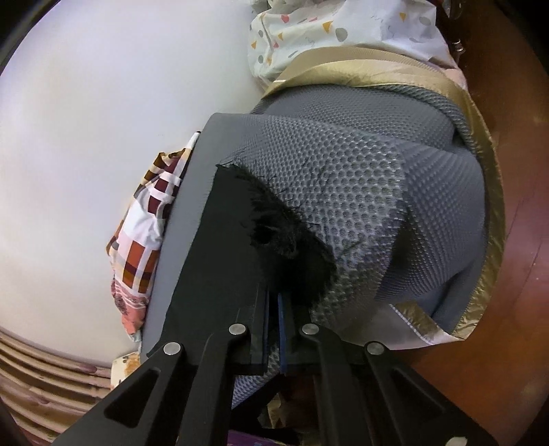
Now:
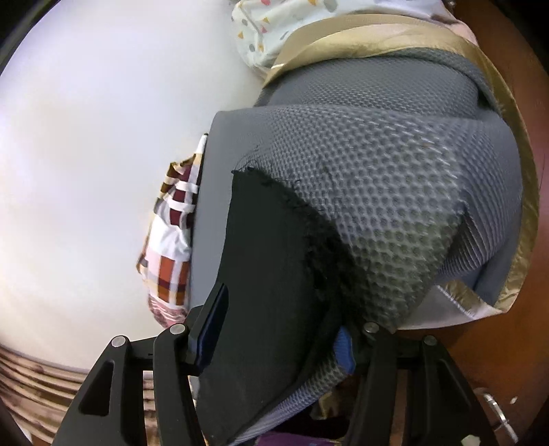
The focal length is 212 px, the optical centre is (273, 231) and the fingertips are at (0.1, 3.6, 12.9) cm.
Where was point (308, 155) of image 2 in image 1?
[286, 159]
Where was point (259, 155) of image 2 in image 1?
[244, 156]
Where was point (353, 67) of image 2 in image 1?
[345, 93]
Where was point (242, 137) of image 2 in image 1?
[232, 140]
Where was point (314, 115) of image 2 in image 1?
[298, 126]
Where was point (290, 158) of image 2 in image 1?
[271, 160]
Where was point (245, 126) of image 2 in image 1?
[236, 129]
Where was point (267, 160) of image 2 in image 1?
[251, 160]
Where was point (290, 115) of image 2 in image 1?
[278, 124]
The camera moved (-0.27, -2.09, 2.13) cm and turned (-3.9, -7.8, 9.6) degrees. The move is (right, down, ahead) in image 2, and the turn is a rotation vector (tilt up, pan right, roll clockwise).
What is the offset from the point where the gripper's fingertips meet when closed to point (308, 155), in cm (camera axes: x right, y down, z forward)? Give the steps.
In image 1: (286, 159)
Lens distortion: small
Corrected for the turn = (286, 159) rotated by (3.9, 7.8, -9.6) degrees = (302, 138)
Disparity in y = 138 - 155 = -17 px
Pixels from centre = 138 - 231 = -93 px
Depth = (focal length · move down - pixels from centre · move ahead) / disparity = (212 · (-2.09) - (-93) · 2.13) / (-17) = (-443.08 - (-198.09)) / (-17) = -244.99 / (-17) = 14.4 cm
Right of the camera ≈ 2.5 cm
Down from the camera ≈ -5.5 cm
From the fingertips = (right, down, depth) - fingertips = (2.5, -5.5, 14.4) - (0.1, 3.6, 12.9) = (2.4, -9.1, 1.5) cm
Would the fingertips close on that exact spot? no
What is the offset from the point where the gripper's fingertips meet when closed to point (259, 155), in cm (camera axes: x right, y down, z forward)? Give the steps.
In image 1: (244, 156)
Lens distortion: too large to triangulate
Estimated depth ≈ 21.4 cm
Right of the camera ≈ -1.5 cm
Down from the camera ≈ -8.1 cm
From the fingertips = (right, down, depth) - fingertips = (-1.5, -8.1, 21.4) - (0.1, 3.6, 12.9) = (-1.6, -11.7, 8.5) cm
Would the fingertips close on that exact spot? no
